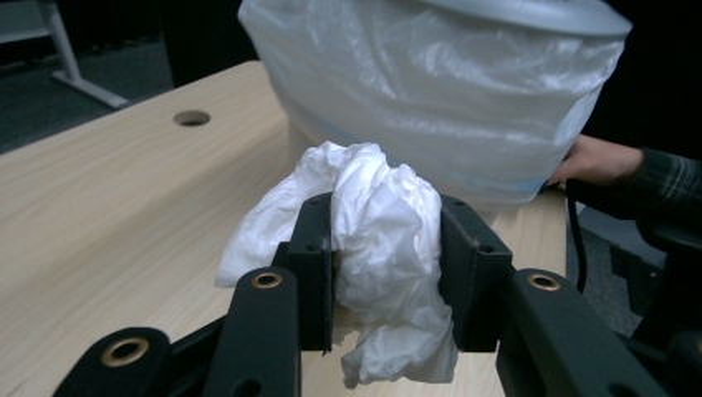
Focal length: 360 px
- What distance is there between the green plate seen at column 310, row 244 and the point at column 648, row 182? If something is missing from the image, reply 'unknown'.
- unknown
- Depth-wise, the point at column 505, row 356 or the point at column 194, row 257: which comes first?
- The point at column 505, row 356
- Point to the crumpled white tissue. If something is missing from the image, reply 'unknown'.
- column 376, row 240
